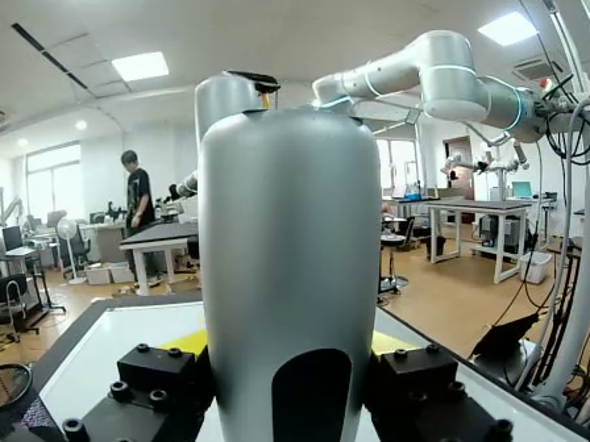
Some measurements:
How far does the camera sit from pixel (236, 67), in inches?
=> 123.1 inches
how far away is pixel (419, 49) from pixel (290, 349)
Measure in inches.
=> 23.2 inches
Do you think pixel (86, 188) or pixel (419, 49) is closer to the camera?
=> Pixel (419, 49)
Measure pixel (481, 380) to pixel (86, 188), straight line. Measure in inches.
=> 238.5 inches
